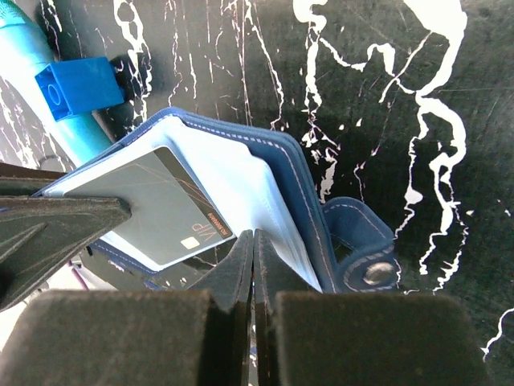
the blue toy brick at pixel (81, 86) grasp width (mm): 33
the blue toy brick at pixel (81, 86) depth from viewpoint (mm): 201
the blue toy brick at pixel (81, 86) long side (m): 0.05
